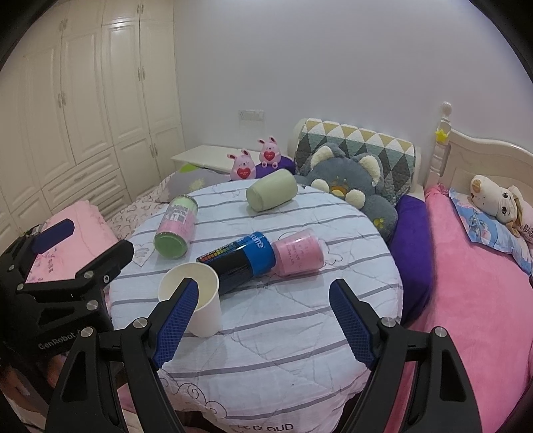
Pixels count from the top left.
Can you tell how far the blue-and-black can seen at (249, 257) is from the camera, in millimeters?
Roughly 283 mm

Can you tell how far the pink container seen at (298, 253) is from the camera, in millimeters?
Roughly 290 mm

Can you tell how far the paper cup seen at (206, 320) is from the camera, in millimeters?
Roughly 206 mm

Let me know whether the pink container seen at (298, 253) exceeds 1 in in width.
Yes

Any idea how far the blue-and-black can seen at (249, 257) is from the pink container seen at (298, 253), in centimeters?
Roughly 7.1 cm

